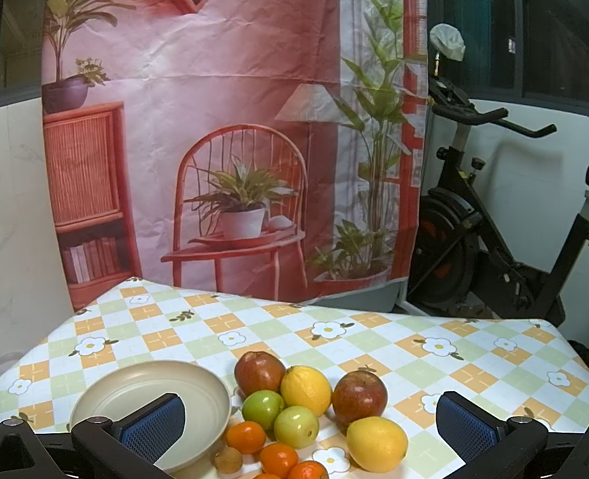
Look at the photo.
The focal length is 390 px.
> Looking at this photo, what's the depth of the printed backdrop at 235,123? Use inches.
Approximately 41.2 in
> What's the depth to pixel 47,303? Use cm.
Approximately 114.4 cm
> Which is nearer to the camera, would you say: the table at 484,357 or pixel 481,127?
The table at 484,357
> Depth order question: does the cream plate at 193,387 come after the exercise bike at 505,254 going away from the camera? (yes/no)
No
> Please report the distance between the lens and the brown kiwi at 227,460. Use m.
Approximately 0.330 m
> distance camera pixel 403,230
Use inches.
Approximately 57.6 in
